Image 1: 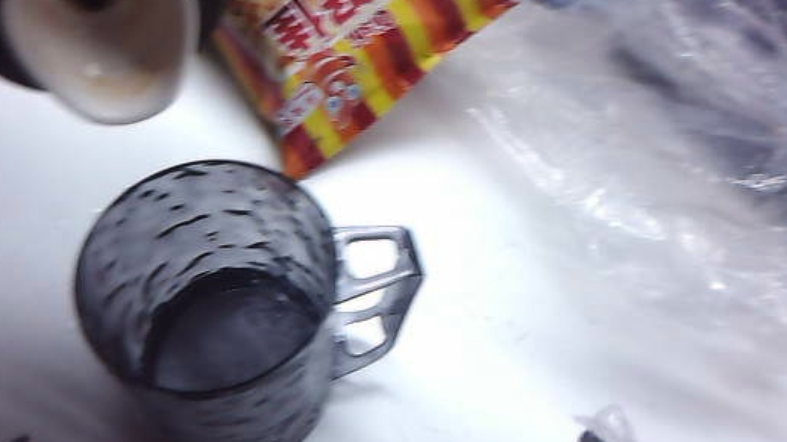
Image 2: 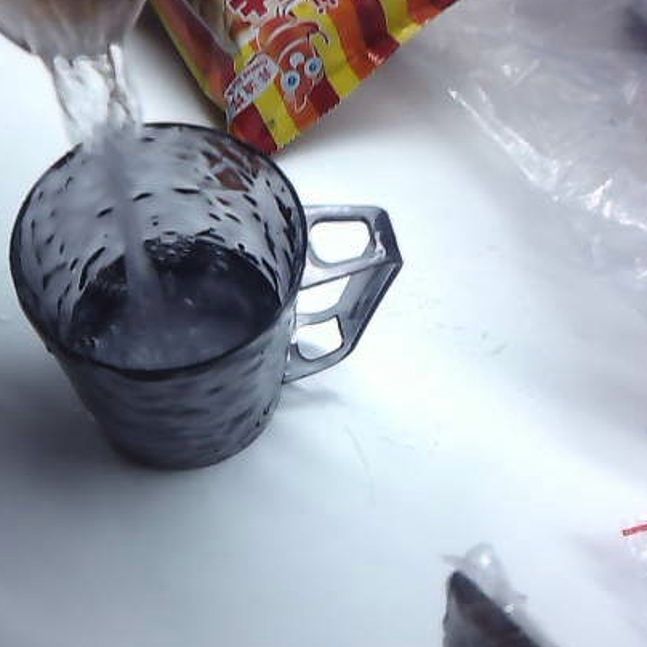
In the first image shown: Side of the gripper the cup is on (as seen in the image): left
